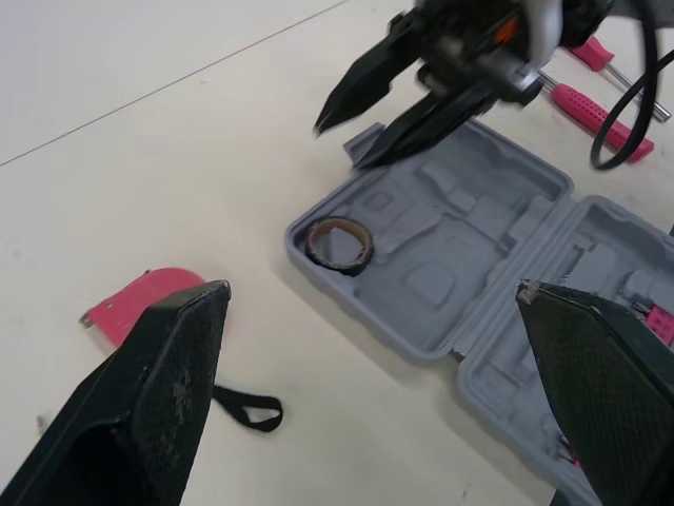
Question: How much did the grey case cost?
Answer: Can't tell from the photo.

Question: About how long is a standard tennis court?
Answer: About 24 metres (78 feet).

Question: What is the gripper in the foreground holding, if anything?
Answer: Its jaws are open and it doesn't appear to be holding anything.

Question: Ranking pixel (452, 353) and pixel (202, 378) by distance from the camera, which comes out farther?
Answer: Looks like pixel (452, 353).

Question: Which of pixel (654, 252) and pixel (140, 289) is at the front, depth-wise?
Answer: Pixel (140, 289) is closer to the camera.

Question: How far off is the brown tape roll at (339, 242) from whoever took this picture? I need it in millimeters.
Answer: 262 millimeters from the camera.

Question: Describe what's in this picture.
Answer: An open grey plastic case with a roll of tape in it sits on a pale table among pink-handled tools and a pink object with a black strap, with dark gripper jaws in the foreground and another robotic gripper above.

